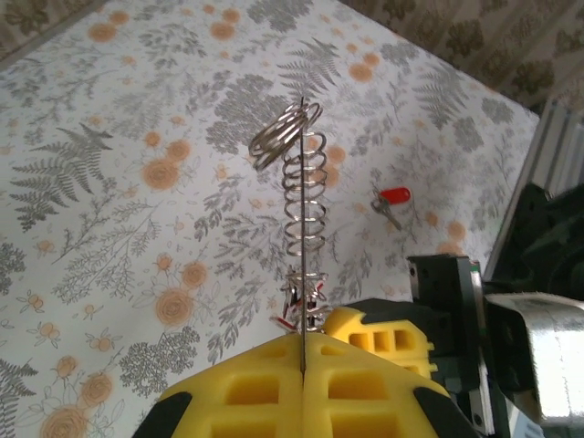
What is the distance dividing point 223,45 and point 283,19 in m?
0.127

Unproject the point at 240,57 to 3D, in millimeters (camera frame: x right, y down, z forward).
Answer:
(-87, -260, 566)

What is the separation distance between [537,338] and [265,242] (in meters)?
0.342

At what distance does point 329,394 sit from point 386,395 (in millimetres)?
13

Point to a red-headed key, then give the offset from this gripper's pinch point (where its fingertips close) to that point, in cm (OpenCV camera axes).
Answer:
(394, 195), offset (13.8, -6.8, 40.6)

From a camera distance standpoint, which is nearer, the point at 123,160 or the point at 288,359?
the point at 288,359

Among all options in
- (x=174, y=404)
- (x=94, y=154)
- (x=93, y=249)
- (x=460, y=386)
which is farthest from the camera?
(x=94, y=154)

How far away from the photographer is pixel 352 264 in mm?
456

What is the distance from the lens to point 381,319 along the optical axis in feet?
0.608

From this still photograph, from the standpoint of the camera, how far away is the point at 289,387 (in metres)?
0.066

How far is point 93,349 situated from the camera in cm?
36.9

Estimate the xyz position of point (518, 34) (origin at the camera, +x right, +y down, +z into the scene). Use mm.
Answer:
(379, -314, 595)

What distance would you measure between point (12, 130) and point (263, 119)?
326mm

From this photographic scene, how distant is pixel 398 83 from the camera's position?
601 mm

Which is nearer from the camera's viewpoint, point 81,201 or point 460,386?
point 460,386

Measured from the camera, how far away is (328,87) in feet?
1.873

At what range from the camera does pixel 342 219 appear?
0.480 metres

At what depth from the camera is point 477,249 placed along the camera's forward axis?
496mm
